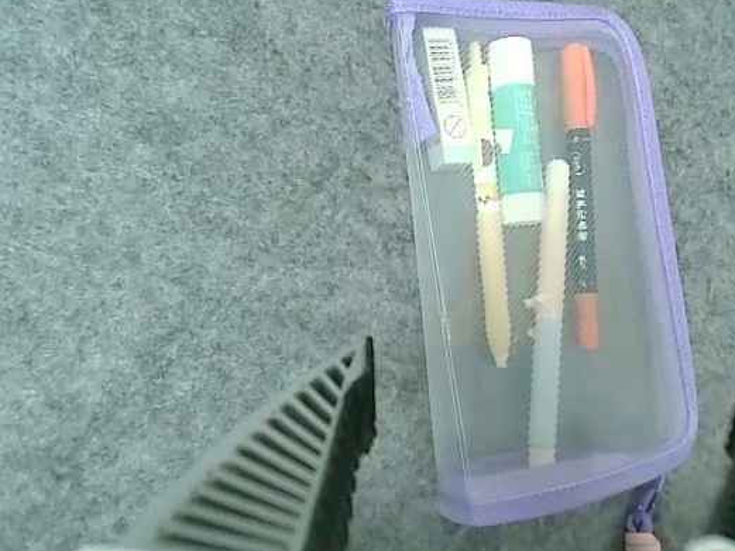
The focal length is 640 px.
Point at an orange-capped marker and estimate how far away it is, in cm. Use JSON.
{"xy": [577, 72], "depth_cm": 30.2}
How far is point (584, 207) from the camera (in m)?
0.297
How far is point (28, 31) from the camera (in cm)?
24.1
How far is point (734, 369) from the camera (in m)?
0.314
